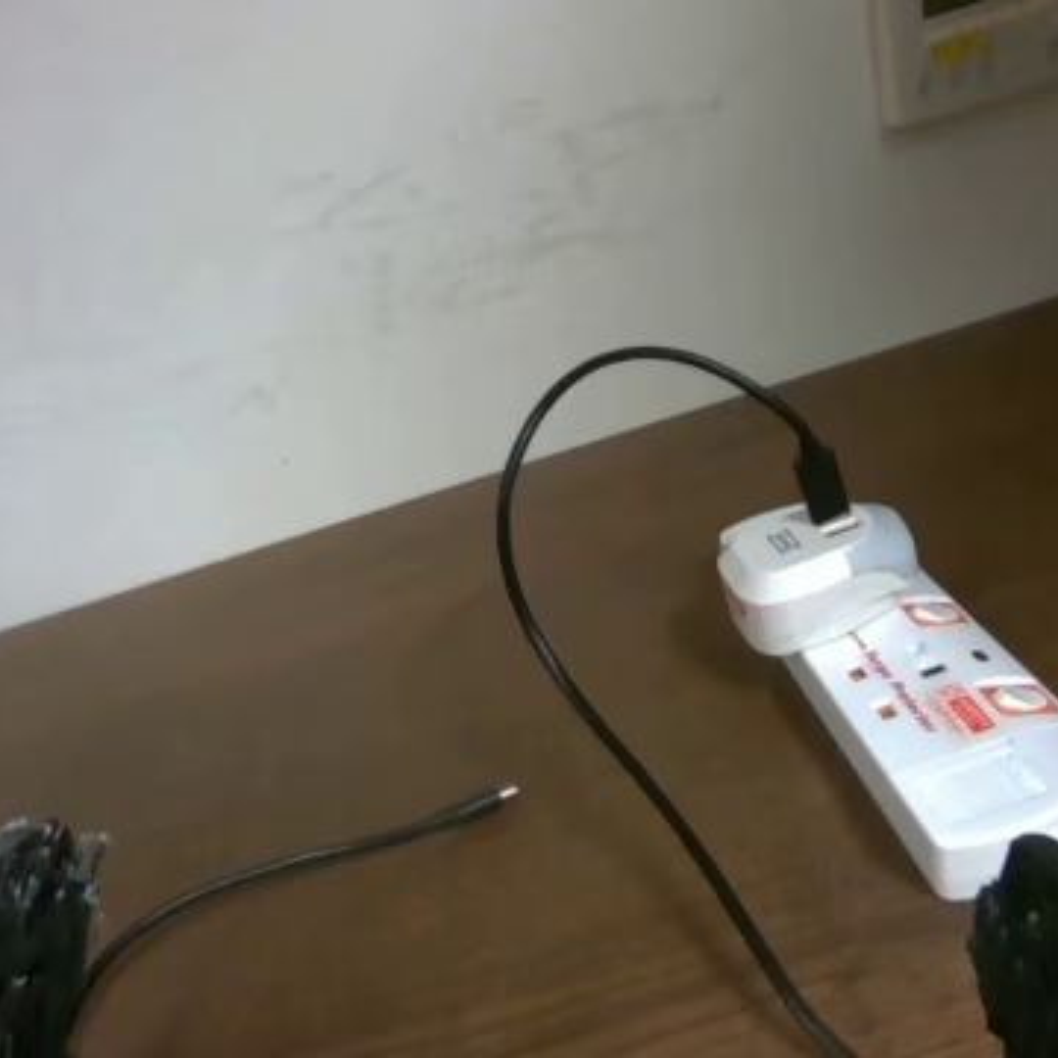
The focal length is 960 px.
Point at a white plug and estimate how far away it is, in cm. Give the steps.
Location: (818, 577)
Edge pixels: (730, 600), (911, 539)
Span in the image = sqrt((911 - 730)**2 + (600 - 539)**2) = 191 px
Actual span ~ 7.0 cm
Distance from the camera = focal length * actual span / span in the image = 960 * 7.0 / 191 = 35.2 cm
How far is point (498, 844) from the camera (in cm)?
34.4
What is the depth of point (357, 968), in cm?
31.3
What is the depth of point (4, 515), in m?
0.593
